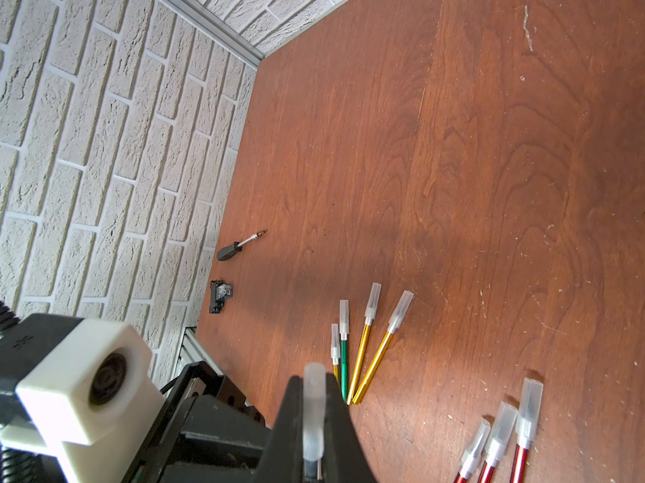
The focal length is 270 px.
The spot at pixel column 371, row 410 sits 31.1 centimeters from the camera.
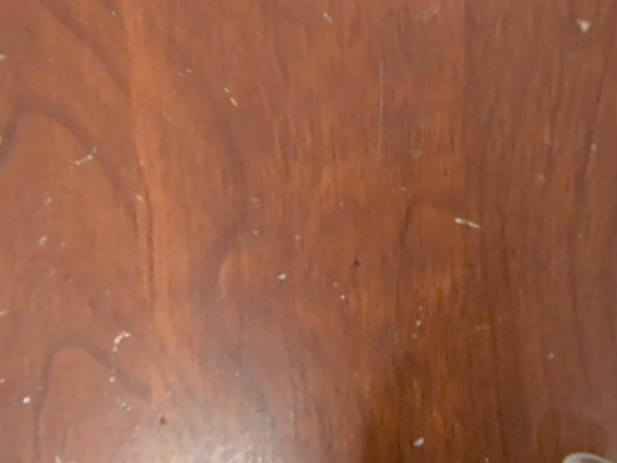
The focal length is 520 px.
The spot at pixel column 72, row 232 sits 11.5 centimeters from the camera.
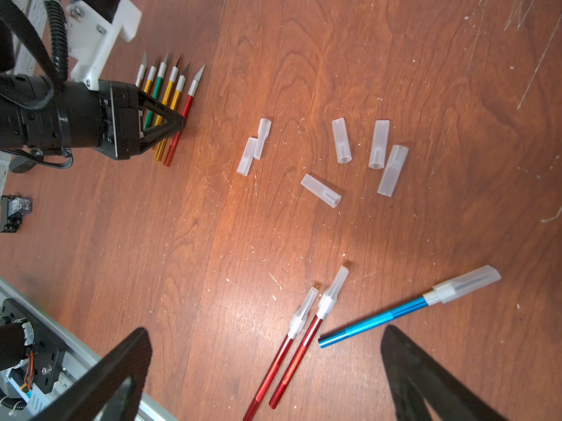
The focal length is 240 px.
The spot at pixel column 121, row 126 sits 22.8 centimeters from the camera.
